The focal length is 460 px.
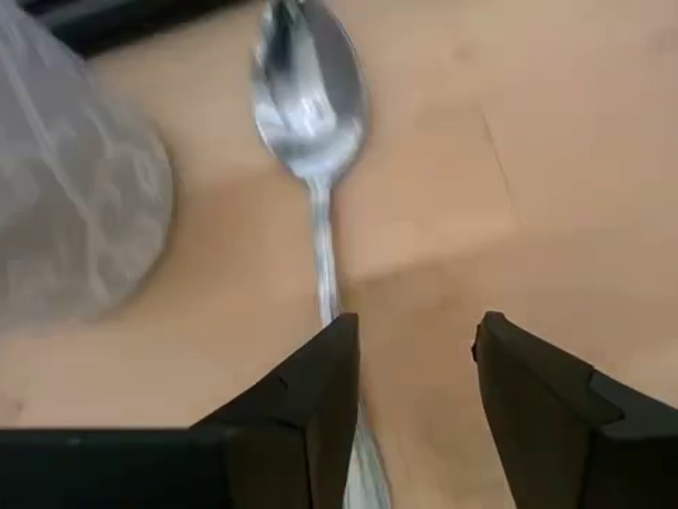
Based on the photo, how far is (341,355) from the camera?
0.082 m

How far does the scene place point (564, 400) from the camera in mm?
63

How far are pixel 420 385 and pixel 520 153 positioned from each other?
3.24 inches

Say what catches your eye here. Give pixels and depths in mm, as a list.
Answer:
- cup (31, 184): 103 mm

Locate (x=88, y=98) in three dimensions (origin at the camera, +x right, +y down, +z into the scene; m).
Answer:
(-0.064, -0.040, 0.123)

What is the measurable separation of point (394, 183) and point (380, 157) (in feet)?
0.033

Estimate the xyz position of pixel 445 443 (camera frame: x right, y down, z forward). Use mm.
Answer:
(34, 59, 141)

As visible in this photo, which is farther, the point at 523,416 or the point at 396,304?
the point at 396,304

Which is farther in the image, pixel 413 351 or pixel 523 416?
pixel 413 351

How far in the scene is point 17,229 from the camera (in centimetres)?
10.3

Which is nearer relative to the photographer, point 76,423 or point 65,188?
point 65,188

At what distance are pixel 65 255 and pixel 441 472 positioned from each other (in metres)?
0.124

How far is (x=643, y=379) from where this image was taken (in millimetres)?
132

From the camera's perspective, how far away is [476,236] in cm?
14.6

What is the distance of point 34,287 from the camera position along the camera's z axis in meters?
0.122

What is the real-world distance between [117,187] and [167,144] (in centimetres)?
4.1

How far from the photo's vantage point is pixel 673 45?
0.465 ft

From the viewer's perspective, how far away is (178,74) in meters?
0.171
